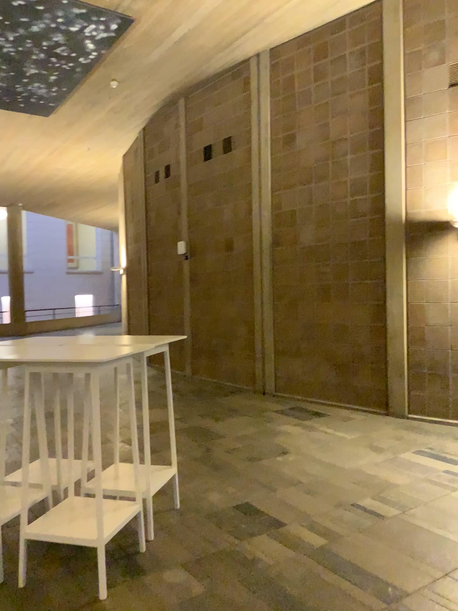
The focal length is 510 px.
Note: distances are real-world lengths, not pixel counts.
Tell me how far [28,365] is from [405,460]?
3145mm

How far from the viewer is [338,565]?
2.71 meters

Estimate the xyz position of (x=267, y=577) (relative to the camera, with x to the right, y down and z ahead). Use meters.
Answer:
(0.20, 1.44, 2.62)

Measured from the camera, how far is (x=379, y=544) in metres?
2.92

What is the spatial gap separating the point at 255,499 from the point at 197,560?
0.86 metres

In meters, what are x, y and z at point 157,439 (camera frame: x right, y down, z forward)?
(-0.66, 1.31, 4.72)

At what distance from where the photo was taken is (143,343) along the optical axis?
304 cm

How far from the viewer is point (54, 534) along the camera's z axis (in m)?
2.53

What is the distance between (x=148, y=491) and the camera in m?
3.06

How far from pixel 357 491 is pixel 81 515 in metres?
1.98

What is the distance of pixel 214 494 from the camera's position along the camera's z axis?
367 cm

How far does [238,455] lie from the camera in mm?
4457

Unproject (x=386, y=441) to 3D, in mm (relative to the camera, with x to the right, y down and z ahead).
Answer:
(1467, 1321, 4695)

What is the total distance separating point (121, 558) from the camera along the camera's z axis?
283cm

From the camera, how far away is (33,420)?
10.8 feet
